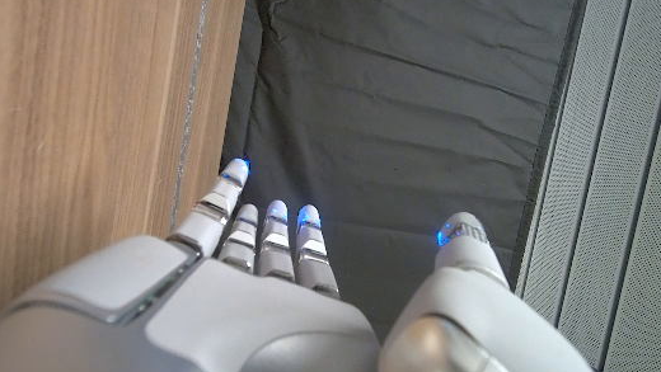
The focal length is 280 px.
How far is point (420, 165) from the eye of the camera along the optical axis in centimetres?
73.5

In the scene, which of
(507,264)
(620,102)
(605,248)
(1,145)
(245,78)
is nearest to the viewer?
(1,145)

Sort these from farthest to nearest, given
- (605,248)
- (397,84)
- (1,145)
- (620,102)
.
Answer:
(620,102), (605,248), (397,84), (1,145)

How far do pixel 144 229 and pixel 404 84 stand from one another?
2.084ft

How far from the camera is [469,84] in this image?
76.0cm

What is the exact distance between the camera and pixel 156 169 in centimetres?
29.1

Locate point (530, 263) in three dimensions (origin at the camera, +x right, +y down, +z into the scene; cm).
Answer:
(93.6, 34.4, 139.1)

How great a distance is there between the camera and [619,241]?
122.6cm

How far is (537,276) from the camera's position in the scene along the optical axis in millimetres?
1396

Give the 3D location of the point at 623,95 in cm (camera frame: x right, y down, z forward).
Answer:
(126.8, -35.5, 138.0)

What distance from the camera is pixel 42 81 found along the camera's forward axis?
138 millimetres

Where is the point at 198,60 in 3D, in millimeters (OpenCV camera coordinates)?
(-177, -154, 378)

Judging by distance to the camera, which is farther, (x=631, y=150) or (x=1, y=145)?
(x=631, y=150)

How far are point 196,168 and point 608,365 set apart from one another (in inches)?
63.48

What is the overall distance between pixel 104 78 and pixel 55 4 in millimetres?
51

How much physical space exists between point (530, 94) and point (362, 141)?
46.4 cm

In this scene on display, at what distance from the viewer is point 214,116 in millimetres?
504

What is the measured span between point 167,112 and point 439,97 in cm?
63.8

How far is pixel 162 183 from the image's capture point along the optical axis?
30.9 centimetres

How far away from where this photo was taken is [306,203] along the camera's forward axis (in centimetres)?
67.3

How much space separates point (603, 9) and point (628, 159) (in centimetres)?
64.8

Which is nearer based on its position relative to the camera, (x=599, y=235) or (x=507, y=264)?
(x=507, y=264)

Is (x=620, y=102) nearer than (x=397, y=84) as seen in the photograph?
No
